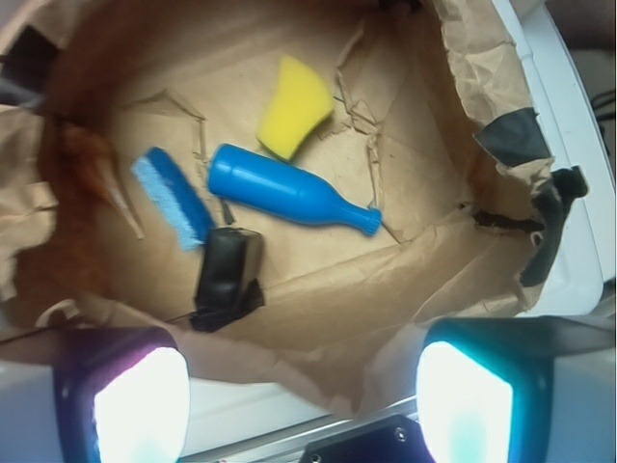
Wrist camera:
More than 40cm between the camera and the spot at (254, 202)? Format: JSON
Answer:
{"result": false}
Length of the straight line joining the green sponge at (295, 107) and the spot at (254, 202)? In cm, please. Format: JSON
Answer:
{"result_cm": 6.8}
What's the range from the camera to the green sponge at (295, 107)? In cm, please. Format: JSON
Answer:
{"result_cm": 20.3}
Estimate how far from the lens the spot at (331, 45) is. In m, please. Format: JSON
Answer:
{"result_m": 0.214}
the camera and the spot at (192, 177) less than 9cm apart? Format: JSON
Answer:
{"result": false}
